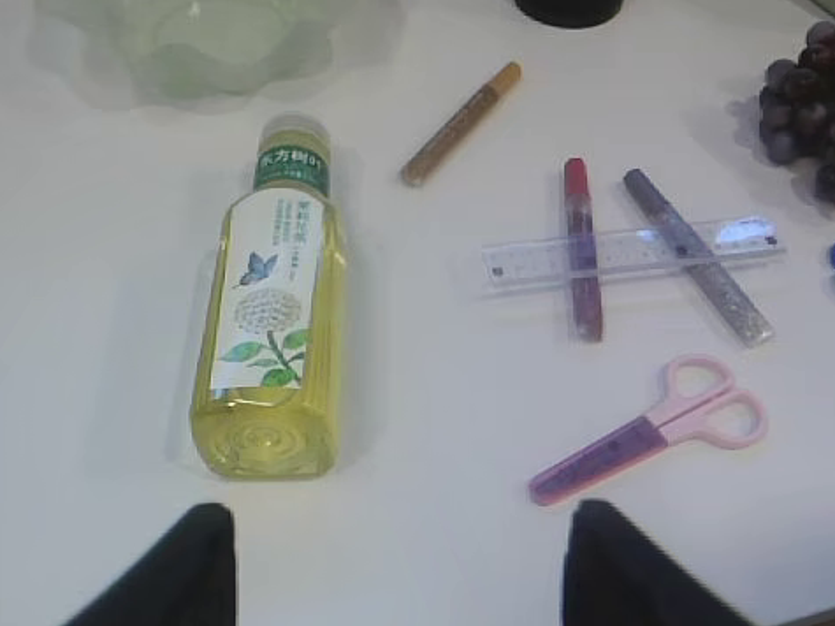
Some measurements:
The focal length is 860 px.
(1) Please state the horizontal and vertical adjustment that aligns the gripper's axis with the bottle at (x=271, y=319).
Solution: left 5.2 cm; down 5.4 cm
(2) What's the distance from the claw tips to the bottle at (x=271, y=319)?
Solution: 25.6 cm
